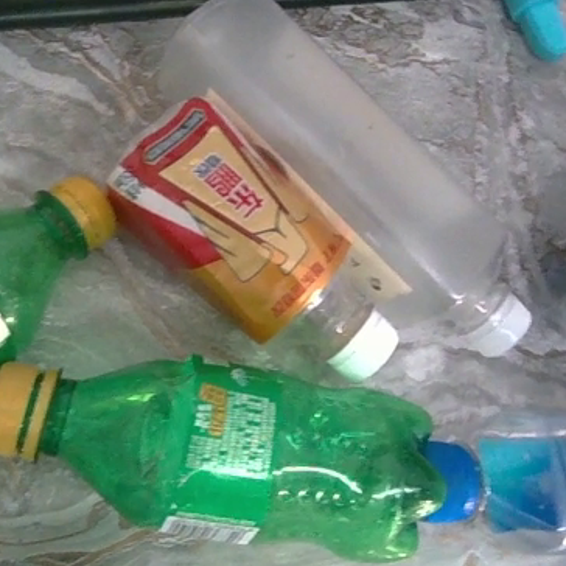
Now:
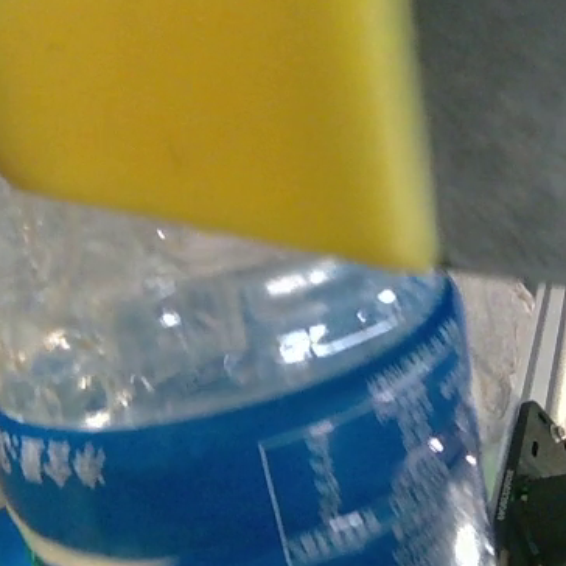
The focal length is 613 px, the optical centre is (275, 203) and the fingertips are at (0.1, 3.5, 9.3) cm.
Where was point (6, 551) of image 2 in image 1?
[453, 473]
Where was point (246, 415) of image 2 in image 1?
out of view
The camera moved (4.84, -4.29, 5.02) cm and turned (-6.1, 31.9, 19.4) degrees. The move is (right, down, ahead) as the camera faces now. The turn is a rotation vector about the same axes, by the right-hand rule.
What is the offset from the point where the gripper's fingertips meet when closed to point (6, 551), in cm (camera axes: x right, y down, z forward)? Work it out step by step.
Same point in image 1: (453, 473)
Lens distortion: small
Corrected for the turn = (453, 473) rotated by (6.1, -31.9, -19.4) degrees = (174, 378)
Parallax in y = 378 − 551 = -173 px
Pixels from centre = 378 − 203 = 175 px
Depth = (focal length × move down − pixels from centre × move ahead) / parallax = (613 × (-4.29) − 175 × 5.02) / (-173) = (-2629.77 − 878.5) / (-173) = -3508.27 / (-173) = 20.3 cm
Right of the camera ≈ -9.0 cm
Down from the camera ≈ 11.7 cm
From the fingertips = (right, down, depth) − fingertips = (-9.0, 11.7, 20.3) − (0.1, 3.5, 9.3) = (-9.1, 8.2, 11.0) cm
Is that point where the fingertips would close? no
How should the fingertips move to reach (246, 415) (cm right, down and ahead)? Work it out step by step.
Same point in image 1: out of view, so can't triangulate
Depth by eye ≈ 6.8 cm
Right of the camera = (x − centre x) × depth / focal length = (246 − 275) × 6.8 / 613 = -0.3 cm
Down from the camera = (y − centre y) × depth / focal length = (415 − 203) × 6.8 / 613 = 2.4 cm
From the fingertips = (right, down, depth) − fingertips = (-0.3, 2.4, 6.8) − (0.1, 3.5, 9.3) = (-0.4, -1.1, -2.5) cm
Is that point where the fingertips would close? no
